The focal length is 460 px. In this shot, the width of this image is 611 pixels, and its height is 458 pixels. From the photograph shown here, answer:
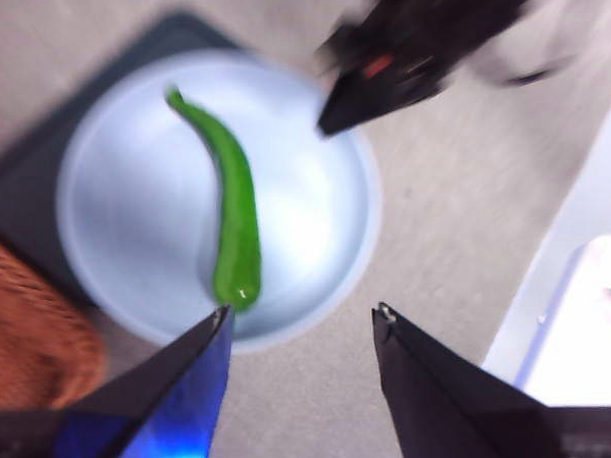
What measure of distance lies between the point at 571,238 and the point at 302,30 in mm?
333

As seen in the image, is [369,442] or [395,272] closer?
[369,442]

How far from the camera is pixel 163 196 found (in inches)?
14.56

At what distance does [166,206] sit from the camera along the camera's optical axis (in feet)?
1.206

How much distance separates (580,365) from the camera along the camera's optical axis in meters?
0.389

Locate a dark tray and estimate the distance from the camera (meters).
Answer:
[21, 174], 0.385 meters

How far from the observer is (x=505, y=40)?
0.506 meters

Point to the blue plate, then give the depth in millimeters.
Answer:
(123, 185), 364 millimeters

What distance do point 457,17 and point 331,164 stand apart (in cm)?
19.8

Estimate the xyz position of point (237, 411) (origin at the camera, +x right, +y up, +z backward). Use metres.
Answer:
(-0.051, -0.136, -0.347)

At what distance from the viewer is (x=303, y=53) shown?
471 mm

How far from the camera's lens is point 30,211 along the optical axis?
372 millimetres

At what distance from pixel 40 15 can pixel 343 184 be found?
0.338 meters

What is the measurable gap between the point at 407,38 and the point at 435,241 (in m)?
0.213

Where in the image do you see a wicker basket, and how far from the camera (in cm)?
(21, 327), 33.3 cm

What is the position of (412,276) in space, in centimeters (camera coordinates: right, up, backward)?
(9.3, -4.2, -40.2)

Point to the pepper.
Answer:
[233, 210]

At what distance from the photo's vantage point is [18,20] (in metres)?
0.444

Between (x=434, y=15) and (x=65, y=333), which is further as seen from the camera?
(x=65, y=333)

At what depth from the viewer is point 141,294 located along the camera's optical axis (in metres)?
0.339

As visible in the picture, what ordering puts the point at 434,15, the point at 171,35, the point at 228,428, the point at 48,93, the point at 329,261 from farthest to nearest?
1. the point at 171,35
2. the point at 48,93
3. the point at 329,261
4. the point at 228,428
5. the point at 434,15
